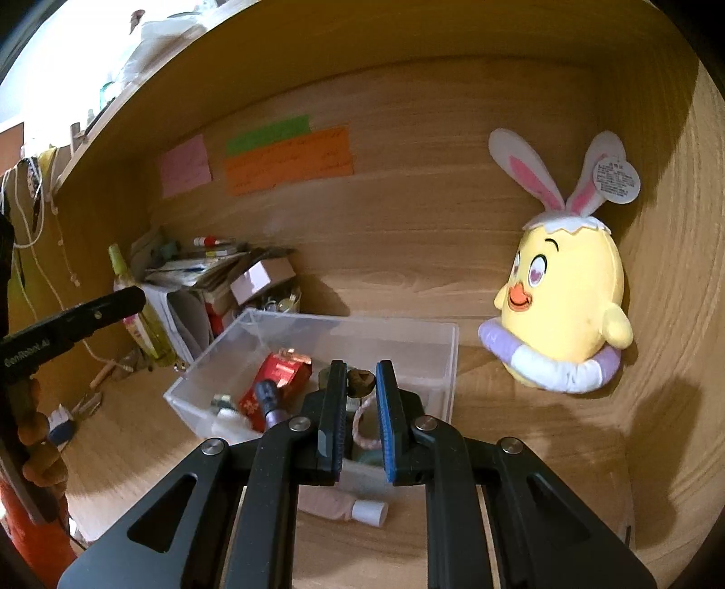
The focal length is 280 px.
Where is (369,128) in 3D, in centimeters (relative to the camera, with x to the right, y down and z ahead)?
(1.6, -20.6, 29.0)

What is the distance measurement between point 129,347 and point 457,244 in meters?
0.625

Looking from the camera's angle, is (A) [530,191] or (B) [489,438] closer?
(B) [489,438]

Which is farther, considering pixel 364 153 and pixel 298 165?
pixel 298 165

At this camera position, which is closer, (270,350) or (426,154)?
(426,154)

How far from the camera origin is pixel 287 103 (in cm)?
29.3

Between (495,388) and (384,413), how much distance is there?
0.243 meters

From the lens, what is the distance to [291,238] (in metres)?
0.401

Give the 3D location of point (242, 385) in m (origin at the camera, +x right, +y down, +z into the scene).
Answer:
(-0.142, 0.105, 0.317)

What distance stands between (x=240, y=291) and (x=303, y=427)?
0.346m

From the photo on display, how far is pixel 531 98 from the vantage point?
0.205 m

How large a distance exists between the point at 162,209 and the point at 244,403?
42.9cm

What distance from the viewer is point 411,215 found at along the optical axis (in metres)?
0.334

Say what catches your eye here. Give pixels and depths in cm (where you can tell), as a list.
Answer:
- clear bin (447, 357)
- yellow plush chick (566, 317): 18.4 cm

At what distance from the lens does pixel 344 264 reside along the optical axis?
0.398m

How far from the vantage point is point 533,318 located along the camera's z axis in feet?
0.689

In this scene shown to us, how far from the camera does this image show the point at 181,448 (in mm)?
247

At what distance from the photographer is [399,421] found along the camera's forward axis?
0.243 feet
